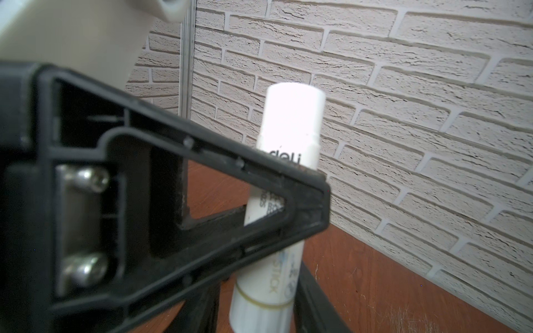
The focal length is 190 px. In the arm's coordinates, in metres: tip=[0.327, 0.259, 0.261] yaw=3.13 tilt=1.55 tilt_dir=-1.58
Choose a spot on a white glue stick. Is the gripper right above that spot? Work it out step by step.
White glue stick: pixel (289, 133)
Where the gripper would land: (253, 269)
Offset right in the image: about 0.002 m
Offset up in the image: about 0.003 m
Image right, in the arm's axes = (cos(yaw), sin(yaw)) = (cos(3.13), sin(3.13)) = (-1.000, 0.012)
Image up, in the arm's axes = (-sin(yaw), cos(yaw)) = (-0.012, -1.000)
Move = offset right * image right + offset up * image up = 0.002 * (-1.000, 0.012) + 0.003 * (-0.012, -1.000) = (-0.002, -0.003) m
Goal = tip + move = (0.327, 0.259) + (-0.002, -0.003) = (0.325, 0.256) m
Length of the move = sqrt((-0.002)^2 + (-0.003)^2) = 0.004 m
Lined up (within 0.02 m)? 0.004 < 0.02, so yes
